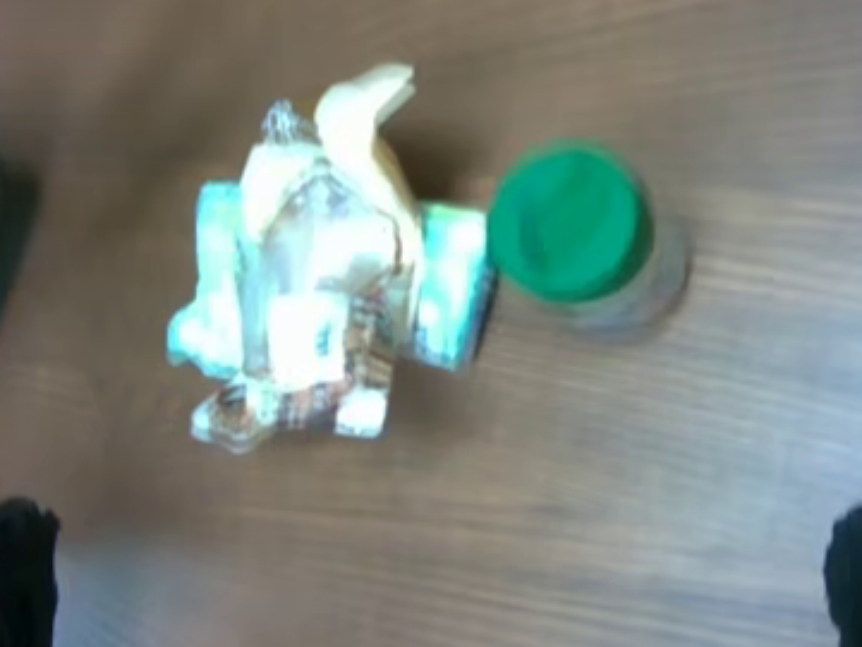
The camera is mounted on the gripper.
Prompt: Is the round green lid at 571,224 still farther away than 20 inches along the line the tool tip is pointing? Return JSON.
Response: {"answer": false}

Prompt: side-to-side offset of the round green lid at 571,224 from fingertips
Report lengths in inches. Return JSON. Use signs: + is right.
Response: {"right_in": 1.7}

